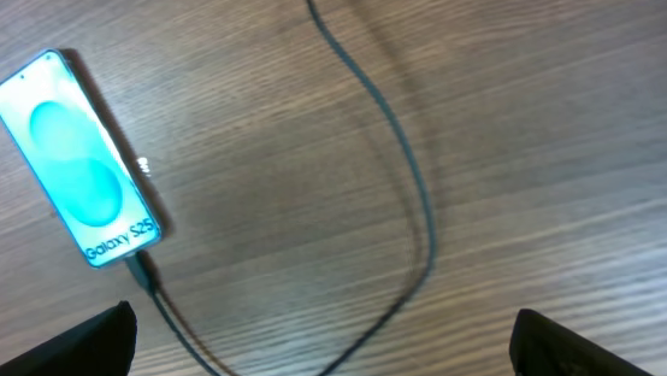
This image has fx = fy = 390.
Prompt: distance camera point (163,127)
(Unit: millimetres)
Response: 263 millimetres

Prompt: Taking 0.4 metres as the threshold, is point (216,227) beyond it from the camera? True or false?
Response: false

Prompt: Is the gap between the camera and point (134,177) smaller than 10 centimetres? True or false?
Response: false

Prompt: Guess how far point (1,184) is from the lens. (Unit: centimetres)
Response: 28.8 centimetres

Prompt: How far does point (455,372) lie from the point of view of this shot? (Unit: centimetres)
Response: 27.5 centimetres

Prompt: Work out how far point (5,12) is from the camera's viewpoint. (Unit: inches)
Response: 10.3 inches

